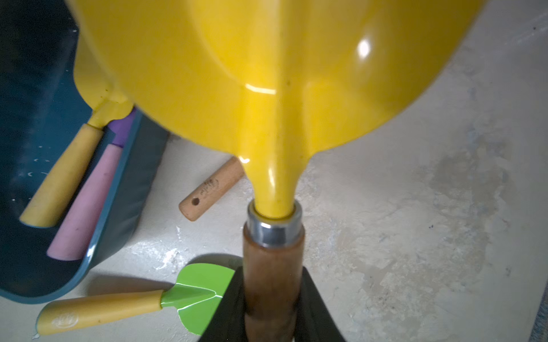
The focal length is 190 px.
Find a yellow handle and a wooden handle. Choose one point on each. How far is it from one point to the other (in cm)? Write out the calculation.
Yellow handle: pixel (75, 314), depth ≈ 18.3 cm
Wooden handle: pixel (214, 188), depth ≈ 18.5 cm
Offset across the image ≈ 17.2 cm
Depth offset = 18.5 − 18.3 = 0.2 cm
Distance = √(offset across the image² + depth offset²) = √(17.2² + 0.2²) = 17.2 cm
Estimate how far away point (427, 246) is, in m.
0.214
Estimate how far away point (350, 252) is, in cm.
21.4
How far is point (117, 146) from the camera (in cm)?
19.6
